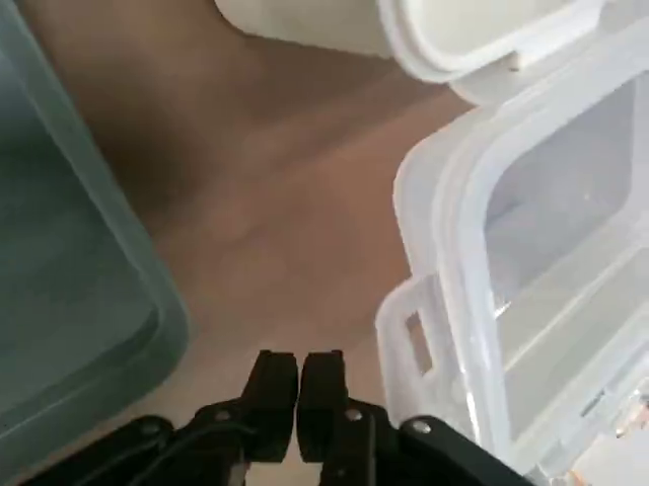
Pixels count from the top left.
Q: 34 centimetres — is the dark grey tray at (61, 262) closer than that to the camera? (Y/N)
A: Y.
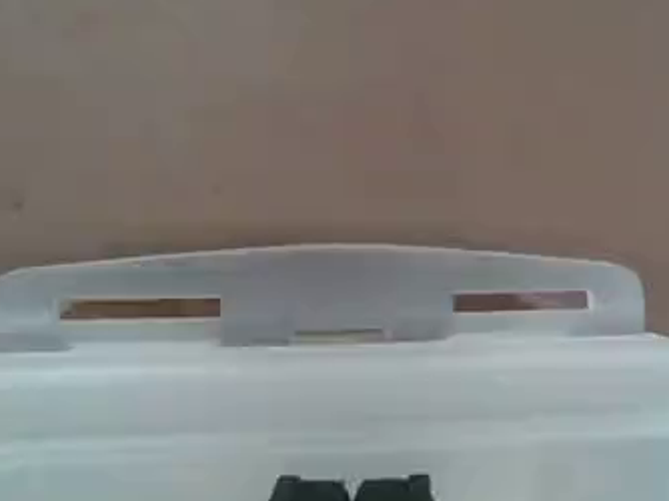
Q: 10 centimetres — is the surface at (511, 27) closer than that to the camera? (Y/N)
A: N.
